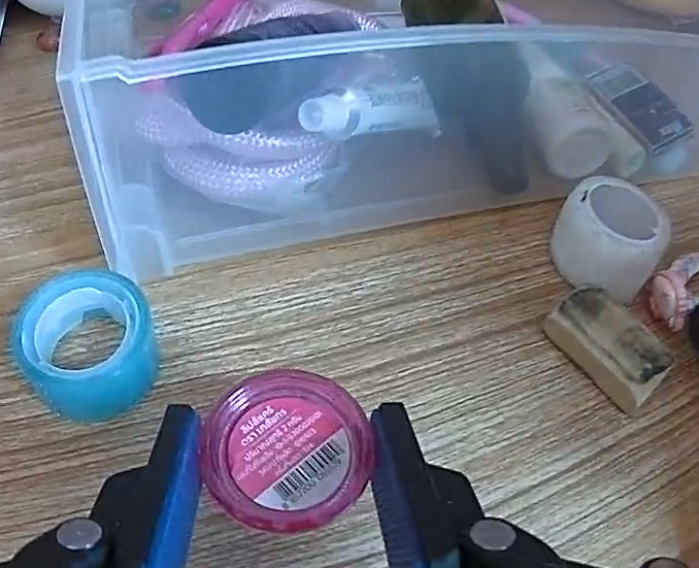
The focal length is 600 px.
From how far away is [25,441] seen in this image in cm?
13.8

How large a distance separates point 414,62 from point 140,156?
7.2 cm

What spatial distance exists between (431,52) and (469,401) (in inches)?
3.67

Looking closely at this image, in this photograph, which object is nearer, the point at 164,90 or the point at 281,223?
the point at 164,90

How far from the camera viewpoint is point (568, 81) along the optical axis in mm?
166

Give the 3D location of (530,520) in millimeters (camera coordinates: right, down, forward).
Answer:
(47, 60, 140)

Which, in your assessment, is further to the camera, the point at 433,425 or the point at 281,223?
the point at 281,223

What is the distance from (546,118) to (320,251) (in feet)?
0.277

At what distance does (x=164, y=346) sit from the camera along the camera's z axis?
0.162 m

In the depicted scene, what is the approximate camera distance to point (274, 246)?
18.5 cm

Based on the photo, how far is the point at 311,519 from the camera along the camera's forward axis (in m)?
0.111

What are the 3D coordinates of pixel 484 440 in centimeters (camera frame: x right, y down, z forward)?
(3.7, 4.2, 15.4)

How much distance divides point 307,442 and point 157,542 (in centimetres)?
4.5

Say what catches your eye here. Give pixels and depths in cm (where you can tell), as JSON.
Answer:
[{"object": "clear plastic bin", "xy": [385, 72]}, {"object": "white ring holder", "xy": [609, 237]}, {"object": "small pink jar", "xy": [285, 460], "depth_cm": 11.3}, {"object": "small block", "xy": [609, 339], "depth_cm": 16.5}, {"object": "blue tape roll", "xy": [84, 344], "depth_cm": 15.9}]

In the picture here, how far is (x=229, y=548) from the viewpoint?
0.129 meters

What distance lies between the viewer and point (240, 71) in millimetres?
128

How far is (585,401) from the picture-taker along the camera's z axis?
0.164 m

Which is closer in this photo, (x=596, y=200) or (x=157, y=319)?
(x=157, y=319)
